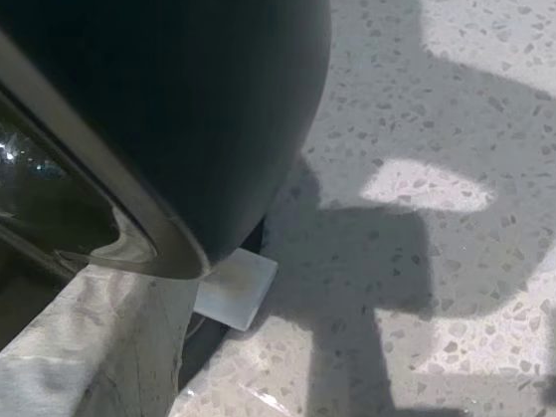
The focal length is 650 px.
When you look at this picture and think about how far things are from the camera, which would you say is nearer, the spot at [158, 257] or the spot at [240, 386]?
A: the spot at [158, 257] B: the spot at [240, 386]
A
Range to the spot at [504, 36]?
A: 13.2 cm B: 21.2 cm
B
Which is nearest the camera out of the spot at [148, 242] and the spot at [524, 333]?
A: the spot at [524, 333] B: the spot at [148, 242]
B
From the camera, how far is the spot at [281, 390]?
A: 18.1 cm B: 33.9 cm C: 9.7 cm D: 63.5 cm
A
How far away does the spot at [473, 291] sit from the point where this was shot?
A: 63.4 cm B: 17.7 cm C: 33.5 cm
B
Between the spot at [504, 36] and the spot at [240, 386], what's the distance?
A: 8.3 cm B: 14.2 cm
B
Next, the distance between the spot at [158, 257] and the spot at [281, 390].
A: 16.9 cm B: 6.2 cm C: 27.9 cm D: 10.3 cm
D
